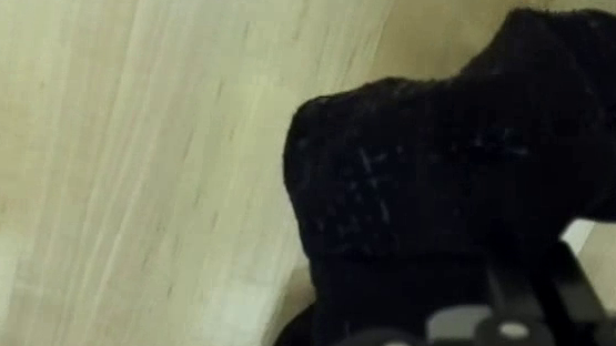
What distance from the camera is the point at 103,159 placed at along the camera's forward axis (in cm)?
31.1

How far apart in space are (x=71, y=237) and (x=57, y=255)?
10 millimetres

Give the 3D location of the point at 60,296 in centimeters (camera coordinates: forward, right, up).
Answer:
(33.9, -10.0, -5.1)

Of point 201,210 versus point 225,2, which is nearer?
point 225,2

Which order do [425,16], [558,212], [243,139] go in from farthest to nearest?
1. [243,139]
2. [425,16]
3. [558,212]

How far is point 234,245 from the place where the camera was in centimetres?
32.4

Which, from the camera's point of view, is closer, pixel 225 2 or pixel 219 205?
pixel 225 2

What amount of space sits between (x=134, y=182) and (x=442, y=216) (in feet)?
0.562

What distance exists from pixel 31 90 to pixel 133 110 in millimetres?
36

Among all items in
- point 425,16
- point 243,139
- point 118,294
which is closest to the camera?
point 425,16

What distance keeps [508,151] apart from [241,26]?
0.478 ft

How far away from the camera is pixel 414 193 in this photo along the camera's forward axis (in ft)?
0.576

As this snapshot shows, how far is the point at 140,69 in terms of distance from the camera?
295mm

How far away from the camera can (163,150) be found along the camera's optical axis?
308 millimetres

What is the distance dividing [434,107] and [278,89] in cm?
12.9

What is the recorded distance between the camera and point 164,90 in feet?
0.978

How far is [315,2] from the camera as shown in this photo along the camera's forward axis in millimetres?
282

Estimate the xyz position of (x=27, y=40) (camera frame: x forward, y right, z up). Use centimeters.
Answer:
(29.3, -9.6, 4.5)

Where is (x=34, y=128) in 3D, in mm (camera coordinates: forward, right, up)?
(307, -98, 16)

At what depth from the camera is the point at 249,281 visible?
0.332 meters

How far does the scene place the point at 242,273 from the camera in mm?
330

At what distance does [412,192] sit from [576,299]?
0.161 feet

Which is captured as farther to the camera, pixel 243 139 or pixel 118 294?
pixel 118 294
